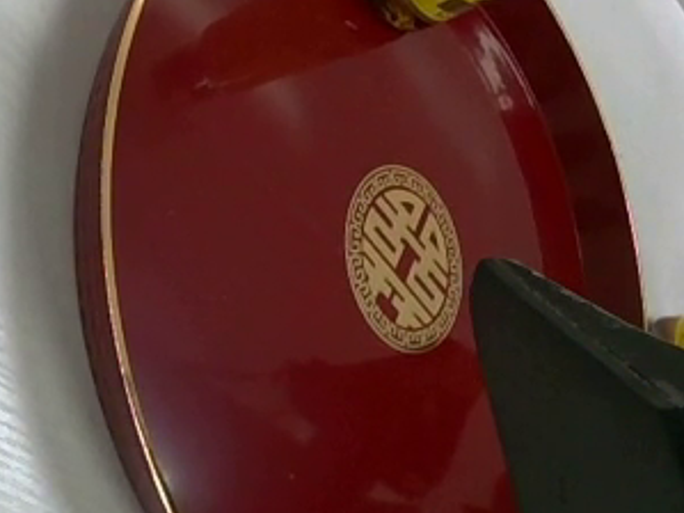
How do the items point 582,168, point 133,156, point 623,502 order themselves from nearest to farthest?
point 623,502, point 133,156, point 582,168

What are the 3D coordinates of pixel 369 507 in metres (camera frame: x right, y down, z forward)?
(0.008, 0.082, 0.304)

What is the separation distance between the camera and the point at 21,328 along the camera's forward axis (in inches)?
8.63

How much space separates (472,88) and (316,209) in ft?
0.415

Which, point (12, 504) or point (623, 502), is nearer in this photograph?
point (623, 502)

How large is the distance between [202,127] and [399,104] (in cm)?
10.5

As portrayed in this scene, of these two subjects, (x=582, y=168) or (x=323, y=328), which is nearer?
(x=323, y=328)

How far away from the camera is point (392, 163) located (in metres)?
0.340

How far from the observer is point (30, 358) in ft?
0.722

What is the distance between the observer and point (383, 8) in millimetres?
342

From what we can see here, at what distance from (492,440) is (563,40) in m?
0.184

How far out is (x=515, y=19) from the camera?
411 millimetres

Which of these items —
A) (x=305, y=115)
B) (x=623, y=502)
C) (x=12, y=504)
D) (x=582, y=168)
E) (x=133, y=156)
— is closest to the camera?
(x=623, y=502)

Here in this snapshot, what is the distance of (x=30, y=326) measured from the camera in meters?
0.221

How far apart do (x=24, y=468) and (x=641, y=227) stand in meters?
0.391

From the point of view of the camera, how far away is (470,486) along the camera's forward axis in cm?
34.9

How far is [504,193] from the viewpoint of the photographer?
15.85 inches

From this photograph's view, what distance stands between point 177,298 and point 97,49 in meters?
0.075

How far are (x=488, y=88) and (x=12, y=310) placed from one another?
25.6 centimetres

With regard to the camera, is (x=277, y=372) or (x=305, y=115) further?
(x=305, y=115)

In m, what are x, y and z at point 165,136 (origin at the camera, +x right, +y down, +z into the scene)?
(-0.052, -0.035, 0.257)

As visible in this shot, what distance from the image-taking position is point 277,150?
29.4 centimetres

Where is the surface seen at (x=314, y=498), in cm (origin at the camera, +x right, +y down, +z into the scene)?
(-0.9, 7.4, 28.5)
